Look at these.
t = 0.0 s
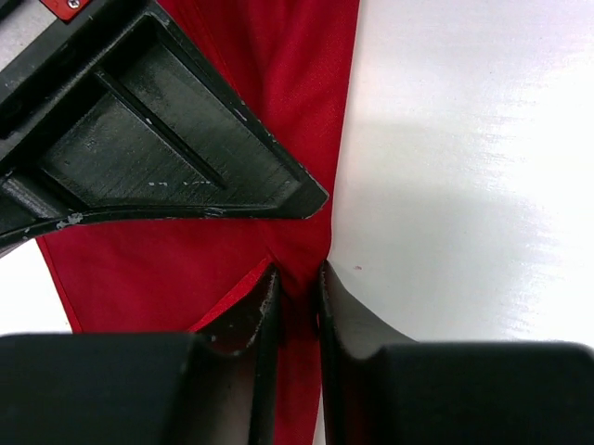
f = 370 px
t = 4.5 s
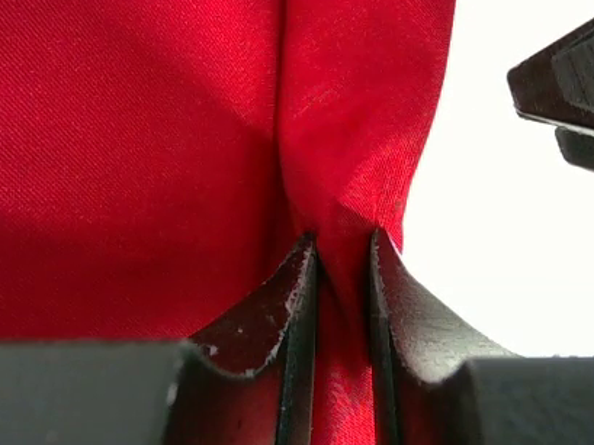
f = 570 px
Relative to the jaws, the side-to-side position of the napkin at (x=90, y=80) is 47mm to the left.
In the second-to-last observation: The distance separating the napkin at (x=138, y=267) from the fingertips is 108mm.
